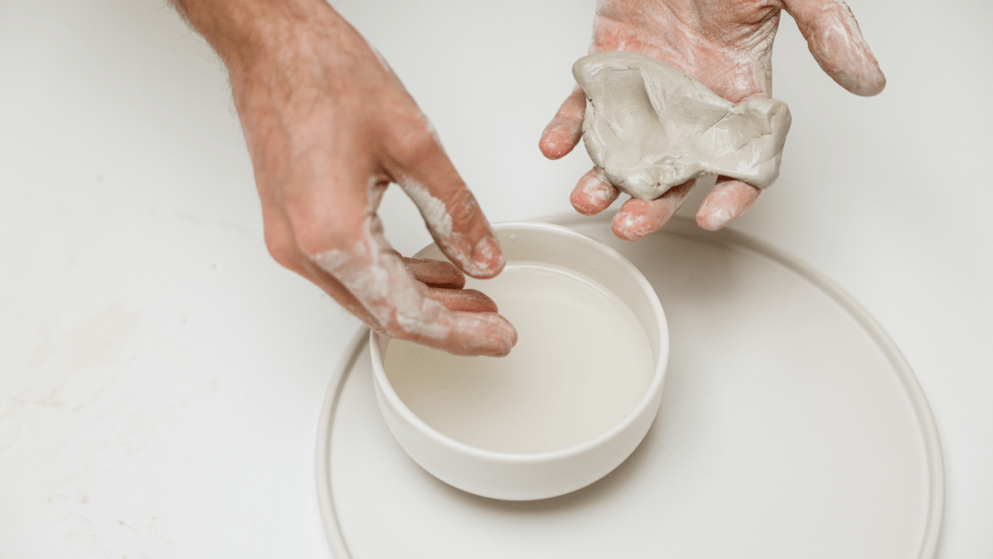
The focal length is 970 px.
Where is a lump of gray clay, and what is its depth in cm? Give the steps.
Location: (673, 127)
Edge pixels: (586, 106), (781, 153)
Size in the image = sqrt((781 - 586)^2 + (153 - 106)^2) = 201 px
True size ≈ 10.3 cm
Distance = focal length * true size / size in the image = 970 * 10.3 / 201 = 49.7 cm
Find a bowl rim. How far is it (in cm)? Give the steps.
Location: (560, 451)
Edge pixels: (408, 422), (664, 312)
Size in the image = sqrt((664 - 408)^2 + (422 - 312)^2) = 279 px
True size ≈ 12.2 cm
Distance = focal length * true size / size in the image = 970 * 12.2 / 279 = 42.4 cm
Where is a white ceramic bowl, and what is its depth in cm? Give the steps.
Location: (554, 462)
Edge pixels: (462, 488), (628, 265)
Size in the image = sqrt((628 - 462)^2 + (488 - 265)^2) = 278 px
True size ≈ 12.4 cm
Distance = focal length * true size / size in the image = 970 * 12.4 / 278 = 43.3 cm
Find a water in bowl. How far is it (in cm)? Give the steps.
Location: (539, 372)
Edge pixels: (404, 402), (647, 336)
Size in the image = sqrt((647 - 404)^2 + (402 - 336)^2) = 252 px
True size ≈ 12.5 cm
Distance = focal length * true size / size in the image = 970 * 12.5 / 252 = 48.1 cm
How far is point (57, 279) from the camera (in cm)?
55.0
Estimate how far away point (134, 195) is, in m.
0.580
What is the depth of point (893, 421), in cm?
48.0
